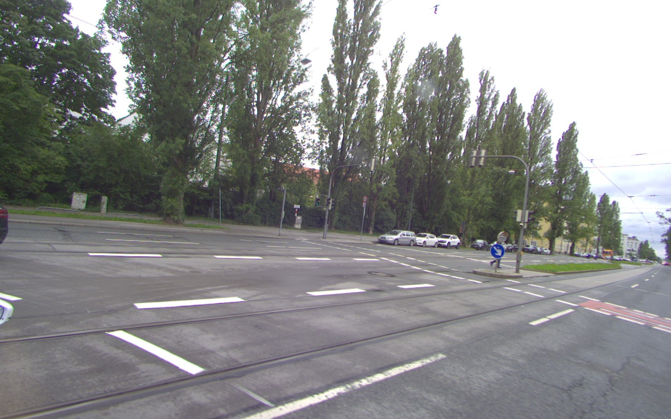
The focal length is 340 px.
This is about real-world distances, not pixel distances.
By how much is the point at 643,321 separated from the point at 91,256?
13.0 metres

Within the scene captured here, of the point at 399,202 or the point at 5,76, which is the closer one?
the point at 5,76

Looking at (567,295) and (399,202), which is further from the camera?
(399,202)

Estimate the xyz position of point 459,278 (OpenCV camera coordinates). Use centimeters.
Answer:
(423, 199, 1191)

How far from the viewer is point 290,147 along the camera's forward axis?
34.5 meters

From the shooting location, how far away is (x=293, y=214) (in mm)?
36607

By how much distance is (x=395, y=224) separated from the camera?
4511cm

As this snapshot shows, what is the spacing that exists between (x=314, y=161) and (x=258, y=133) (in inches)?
329

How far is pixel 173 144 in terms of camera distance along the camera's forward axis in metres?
19.3

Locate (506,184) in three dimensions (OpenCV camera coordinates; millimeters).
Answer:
(35431, -6995, 71957)

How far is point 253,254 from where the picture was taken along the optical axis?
452 inches

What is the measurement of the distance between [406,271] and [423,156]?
35.9 m

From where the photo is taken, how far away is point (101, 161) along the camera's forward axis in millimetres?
23631

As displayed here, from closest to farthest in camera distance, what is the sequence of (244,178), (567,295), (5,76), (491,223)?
1. (567,295)
2. (5,76)
3. (244,178)
4. (491,223)

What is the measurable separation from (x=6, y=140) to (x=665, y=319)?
31449 mm

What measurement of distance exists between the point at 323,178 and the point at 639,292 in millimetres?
28111

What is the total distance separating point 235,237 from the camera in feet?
60.7

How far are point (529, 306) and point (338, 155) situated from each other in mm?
29411

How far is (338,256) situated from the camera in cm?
1411

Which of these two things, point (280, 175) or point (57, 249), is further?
point (280, 175)

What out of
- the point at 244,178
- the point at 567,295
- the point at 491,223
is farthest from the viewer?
the point at 491,223

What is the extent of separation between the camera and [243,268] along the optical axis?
877 cm

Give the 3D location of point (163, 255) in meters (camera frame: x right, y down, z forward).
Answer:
(-4.61, 0.93, 9.17)
